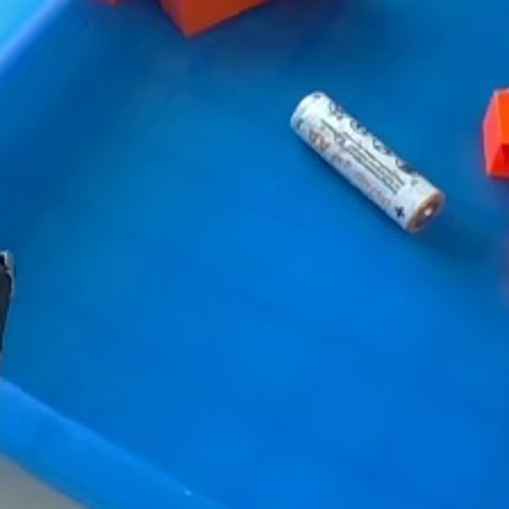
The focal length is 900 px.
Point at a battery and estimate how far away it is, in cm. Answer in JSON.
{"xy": [357, 155], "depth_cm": 22.0}
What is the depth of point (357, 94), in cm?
24.5
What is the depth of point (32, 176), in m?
0.231
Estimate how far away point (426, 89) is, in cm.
24.6
